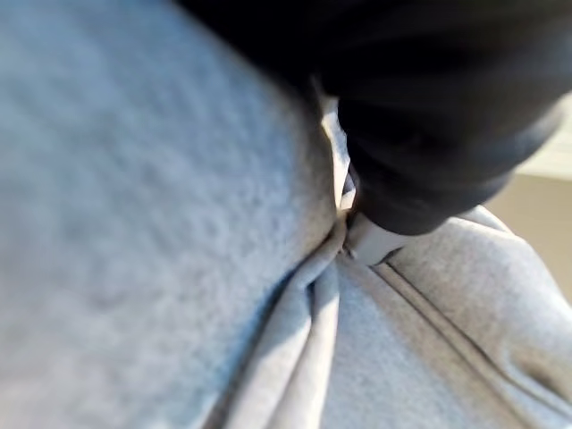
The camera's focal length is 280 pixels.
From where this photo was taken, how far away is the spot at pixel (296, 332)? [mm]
74 mm
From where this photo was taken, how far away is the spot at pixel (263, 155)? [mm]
55 mm
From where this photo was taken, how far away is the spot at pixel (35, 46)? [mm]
30 mm
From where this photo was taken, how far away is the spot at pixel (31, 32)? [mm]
29 mm
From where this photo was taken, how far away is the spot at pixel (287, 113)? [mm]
59 mm
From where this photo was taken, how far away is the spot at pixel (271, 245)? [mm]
68 mm
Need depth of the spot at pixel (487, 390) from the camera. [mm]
88 mm
